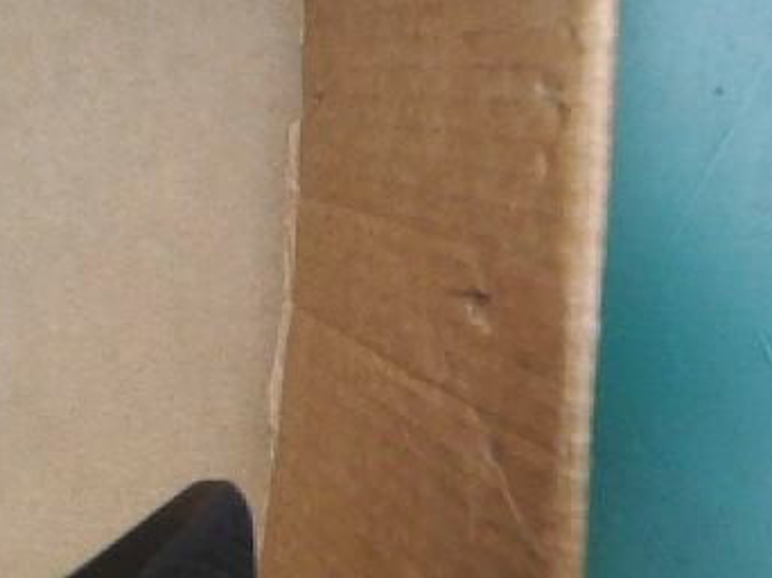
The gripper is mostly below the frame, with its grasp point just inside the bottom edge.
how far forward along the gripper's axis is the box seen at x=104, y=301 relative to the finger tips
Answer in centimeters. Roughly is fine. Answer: Approx. 12 cm
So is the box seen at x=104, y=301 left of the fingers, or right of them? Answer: Left
